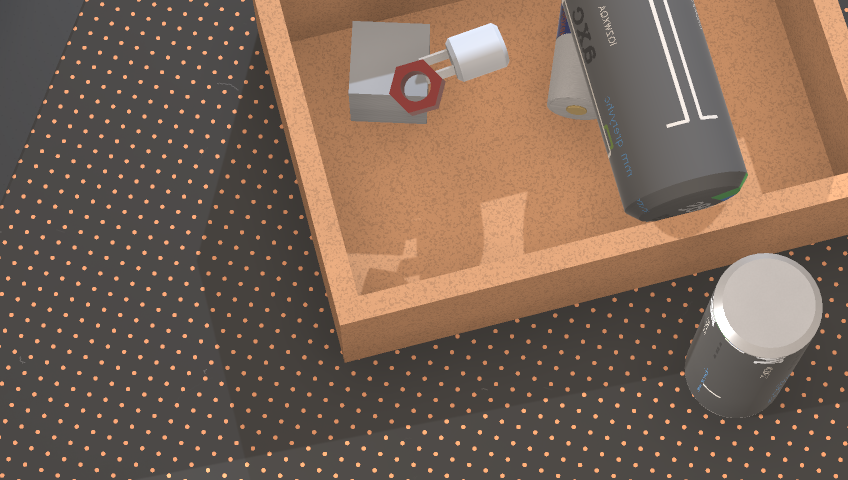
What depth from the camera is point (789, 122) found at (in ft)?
4.169

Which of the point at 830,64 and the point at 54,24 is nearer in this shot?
the point at 830,64

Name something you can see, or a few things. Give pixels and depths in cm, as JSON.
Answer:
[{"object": "can", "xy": [752, 334], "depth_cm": 109.8}, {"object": "block", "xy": [380, 66], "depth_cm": 123.5}]

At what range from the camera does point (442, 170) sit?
126.2 centimetres

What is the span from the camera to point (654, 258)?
1196 mm

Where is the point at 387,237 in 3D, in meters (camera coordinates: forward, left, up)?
(1.250, 0.020, 0.001)

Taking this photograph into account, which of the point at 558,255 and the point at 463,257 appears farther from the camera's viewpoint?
the point at 463,257

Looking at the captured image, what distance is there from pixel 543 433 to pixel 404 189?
15.6 centimetres

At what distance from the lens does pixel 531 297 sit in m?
1.205

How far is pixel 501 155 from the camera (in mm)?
1265

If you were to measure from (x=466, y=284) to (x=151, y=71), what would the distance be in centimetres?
24.0

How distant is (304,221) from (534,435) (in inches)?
6.82

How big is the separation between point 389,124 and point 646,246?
0.178 meters

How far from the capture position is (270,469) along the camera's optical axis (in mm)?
1214

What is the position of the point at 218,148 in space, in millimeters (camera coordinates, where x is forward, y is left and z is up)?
(1269, 114, 51)

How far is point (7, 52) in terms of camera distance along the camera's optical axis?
6.646 feet

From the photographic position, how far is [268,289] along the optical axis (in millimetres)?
1244

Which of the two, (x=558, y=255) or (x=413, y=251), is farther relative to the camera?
(x=413, y=251)
